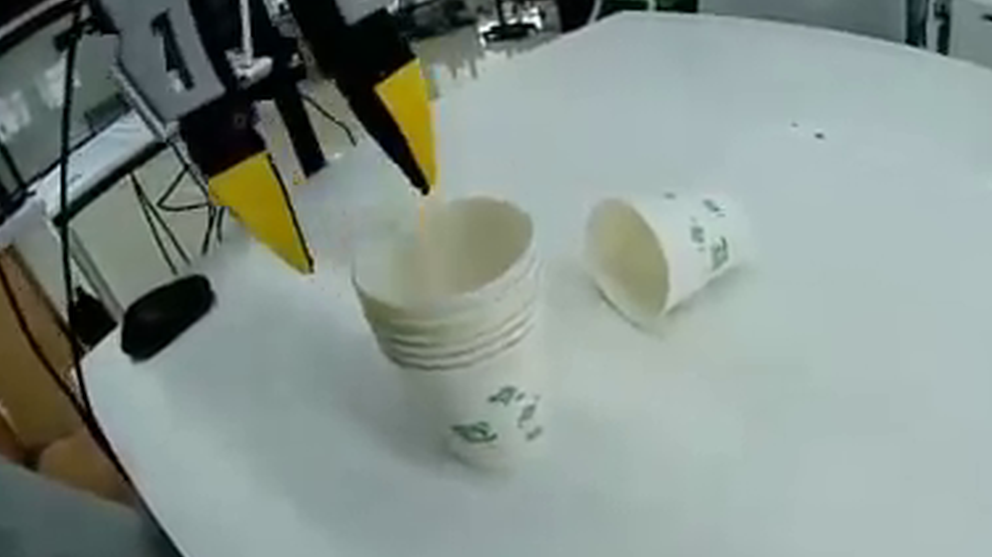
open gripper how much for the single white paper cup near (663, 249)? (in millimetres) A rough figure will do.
67
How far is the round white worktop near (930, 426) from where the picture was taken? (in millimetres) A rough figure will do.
225
